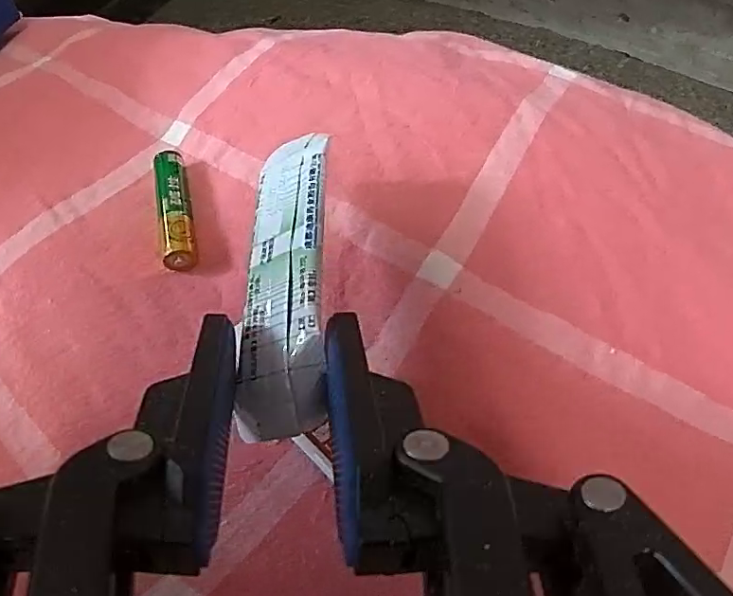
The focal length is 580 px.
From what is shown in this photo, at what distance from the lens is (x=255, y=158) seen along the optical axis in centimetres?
17.0

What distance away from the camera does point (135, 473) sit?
0.071m

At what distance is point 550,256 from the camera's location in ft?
0.481

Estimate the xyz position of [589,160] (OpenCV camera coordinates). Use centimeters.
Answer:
(6.7, -3.8, 16.1)

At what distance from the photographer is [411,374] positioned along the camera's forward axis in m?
0.134

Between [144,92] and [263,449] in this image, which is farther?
[144,92]

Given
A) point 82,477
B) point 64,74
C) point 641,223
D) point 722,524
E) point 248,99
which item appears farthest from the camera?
point 64,74

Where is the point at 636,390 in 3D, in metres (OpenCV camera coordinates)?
(0.064, 0.024, 0.126)

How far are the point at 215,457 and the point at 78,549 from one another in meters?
0.030

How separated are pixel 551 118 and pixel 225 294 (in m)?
0.111

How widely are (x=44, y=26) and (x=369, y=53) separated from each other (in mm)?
180

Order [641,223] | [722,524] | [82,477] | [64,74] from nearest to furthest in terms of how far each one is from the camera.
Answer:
[82,477] < [722,524] < [641,223] < [64,74]

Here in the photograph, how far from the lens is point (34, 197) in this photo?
16.4cm

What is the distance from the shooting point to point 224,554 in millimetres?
110

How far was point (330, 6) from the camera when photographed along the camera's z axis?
3.457 ft

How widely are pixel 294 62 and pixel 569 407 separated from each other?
5.84 inches

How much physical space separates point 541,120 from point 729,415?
4.09 inches

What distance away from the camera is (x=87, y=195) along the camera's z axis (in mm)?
165

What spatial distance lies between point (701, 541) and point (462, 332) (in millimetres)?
78

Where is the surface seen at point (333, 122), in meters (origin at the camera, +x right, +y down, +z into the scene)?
(-0.010, -0.055, 0.177)

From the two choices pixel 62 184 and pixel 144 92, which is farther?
pixel 144 92

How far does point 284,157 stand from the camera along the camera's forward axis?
0.475ft

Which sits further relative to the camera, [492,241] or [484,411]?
[492,241]
